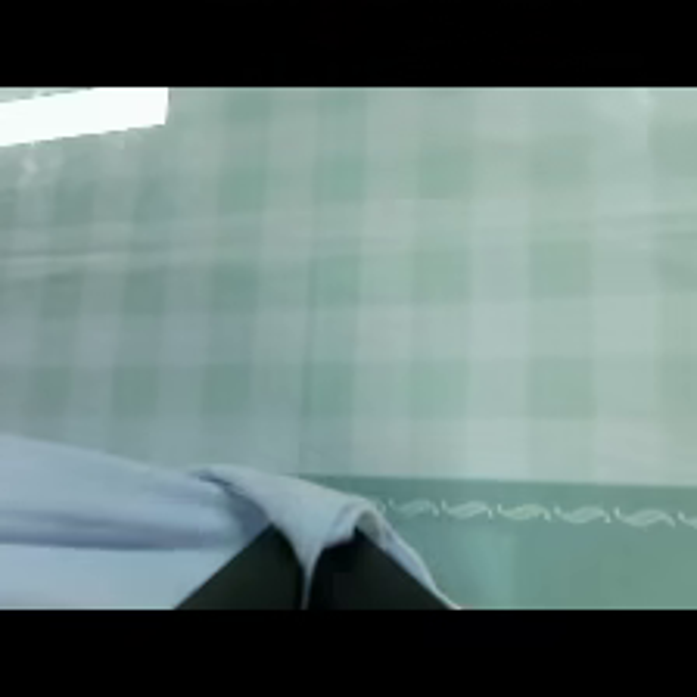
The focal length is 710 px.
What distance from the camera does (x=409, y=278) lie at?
1.356 ft

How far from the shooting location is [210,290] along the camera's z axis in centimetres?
45.1

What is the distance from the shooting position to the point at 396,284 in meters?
0.414

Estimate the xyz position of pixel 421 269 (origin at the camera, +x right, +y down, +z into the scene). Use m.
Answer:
(0.069, -0.068, 0.412)

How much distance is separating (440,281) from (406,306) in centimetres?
2.4

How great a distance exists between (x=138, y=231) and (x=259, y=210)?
0.086 meters

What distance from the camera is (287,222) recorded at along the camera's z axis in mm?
443

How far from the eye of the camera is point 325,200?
439 millimetres

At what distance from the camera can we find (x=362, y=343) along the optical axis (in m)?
0.414

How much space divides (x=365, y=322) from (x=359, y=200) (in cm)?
7.7

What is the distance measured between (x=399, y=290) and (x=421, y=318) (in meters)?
0.022

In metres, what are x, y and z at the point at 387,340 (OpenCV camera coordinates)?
(0.049, -0.027, 0.410)

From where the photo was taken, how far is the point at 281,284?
17.17 inches

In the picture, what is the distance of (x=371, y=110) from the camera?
444 mm

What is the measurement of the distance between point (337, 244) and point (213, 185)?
0.323 ft

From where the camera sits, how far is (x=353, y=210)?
43.2cm

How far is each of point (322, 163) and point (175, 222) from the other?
0.103 meters

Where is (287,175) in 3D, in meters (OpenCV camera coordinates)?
(-0.009, -0.134, 0.450)
